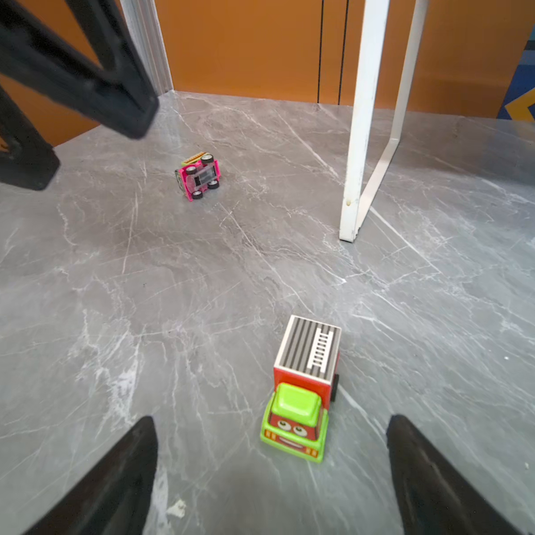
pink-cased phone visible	False.
pixel of the green fire truck	(301, 389)
pink car (x, y)	(199, 176)
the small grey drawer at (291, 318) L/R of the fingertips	Not visible.
